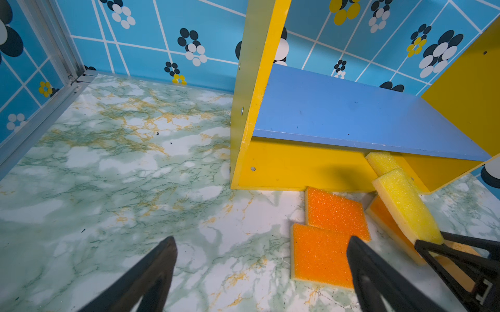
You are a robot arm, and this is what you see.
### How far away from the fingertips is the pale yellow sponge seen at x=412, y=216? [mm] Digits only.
290

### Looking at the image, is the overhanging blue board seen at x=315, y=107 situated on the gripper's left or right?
right

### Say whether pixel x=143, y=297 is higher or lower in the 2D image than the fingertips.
lower

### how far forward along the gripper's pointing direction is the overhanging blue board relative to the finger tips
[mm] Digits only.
232

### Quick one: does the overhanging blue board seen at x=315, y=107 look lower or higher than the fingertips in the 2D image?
higher

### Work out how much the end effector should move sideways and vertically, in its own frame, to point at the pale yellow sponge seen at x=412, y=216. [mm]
231 to the right, 119 down

